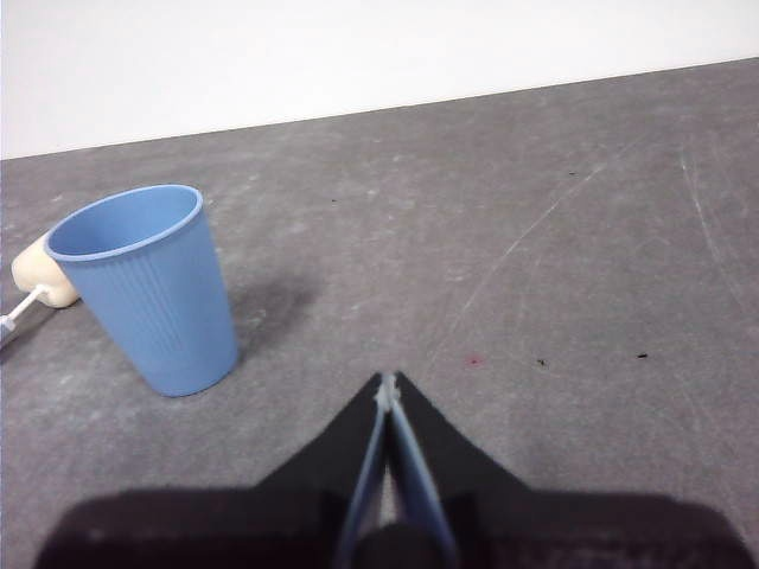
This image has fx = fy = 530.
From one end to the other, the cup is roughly 4.7 inches.
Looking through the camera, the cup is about 10.0 inches away.
